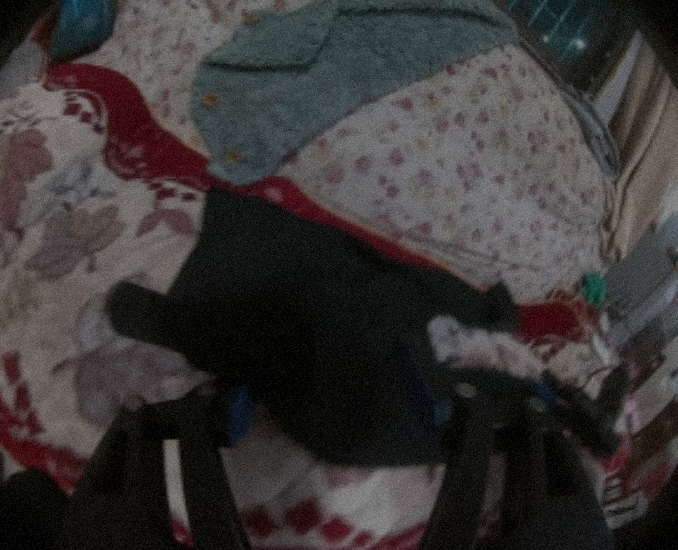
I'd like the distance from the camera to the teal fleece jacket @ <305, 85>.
about 32.6 cm

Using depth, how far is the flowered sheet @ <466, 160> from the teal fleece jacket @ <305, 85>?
about 32.3 cm

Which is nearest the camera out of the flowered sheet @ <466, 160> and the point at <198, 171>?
the point at <198, 171>

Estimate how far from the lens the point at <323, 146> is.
about 38.1 cm

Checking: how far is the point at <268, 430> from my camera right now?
about 15.9 cm

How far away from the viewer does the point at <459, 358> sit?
about 29.4 cm

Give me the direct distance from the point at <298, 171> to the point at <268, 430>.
about 36.9 cm

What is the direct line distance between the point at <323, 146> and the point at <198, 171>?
about 20.1 cm

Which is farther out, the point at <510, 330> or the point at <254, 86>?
the point at <510, 330>

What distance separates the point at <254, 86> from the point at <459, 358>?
about 49.6 cm

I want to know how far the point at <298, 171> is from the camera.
about 39.7 cm

